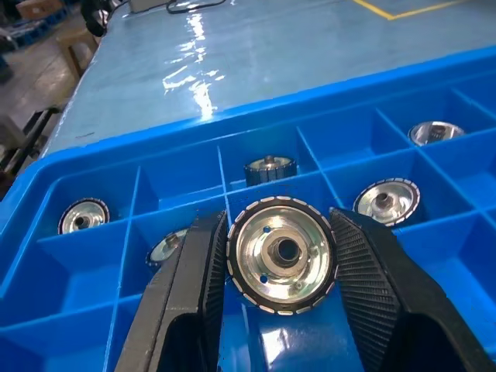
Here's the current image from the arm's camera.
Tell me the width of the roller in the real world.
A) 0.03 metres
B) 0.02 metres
A) 0.03 metres
